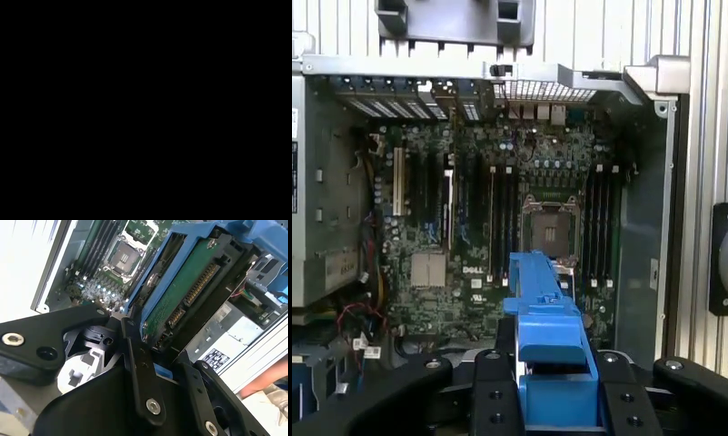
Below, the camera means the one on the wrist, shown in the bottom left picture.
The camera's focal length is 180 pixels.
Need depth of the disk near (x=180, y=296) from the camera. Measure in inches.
4.1 in
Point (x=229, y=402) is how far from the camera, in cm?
9.4 cm
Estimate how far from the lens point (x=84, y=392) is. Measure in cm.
6.6 cm
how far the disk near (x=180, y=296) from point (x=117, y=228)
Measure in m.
0.361 m
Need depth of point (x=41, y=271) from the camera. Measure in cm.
31.6 cm
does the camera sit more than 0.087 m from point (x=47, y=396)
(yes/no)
No
